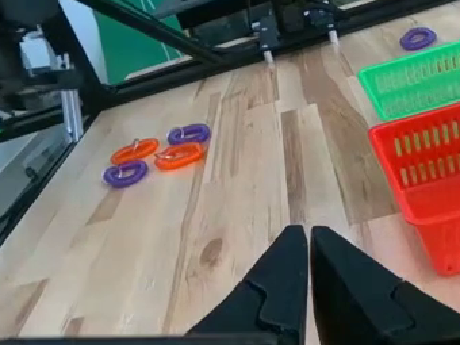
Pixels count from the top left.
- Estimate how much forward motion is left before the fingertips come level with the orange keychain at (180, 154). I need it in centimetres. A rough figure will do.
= 39
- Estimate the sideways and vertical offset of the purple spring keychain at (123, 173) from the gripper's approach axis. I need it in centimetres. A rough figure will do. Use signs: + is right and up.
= [-18, -13]
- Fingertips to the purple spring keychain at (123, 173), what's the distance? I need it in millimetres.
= 446
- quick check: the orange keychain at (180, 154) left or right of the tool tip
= left
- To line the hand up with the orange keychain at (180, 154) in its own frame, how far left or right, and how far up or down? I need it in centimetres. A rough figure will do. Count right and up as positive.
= [-11, -11]
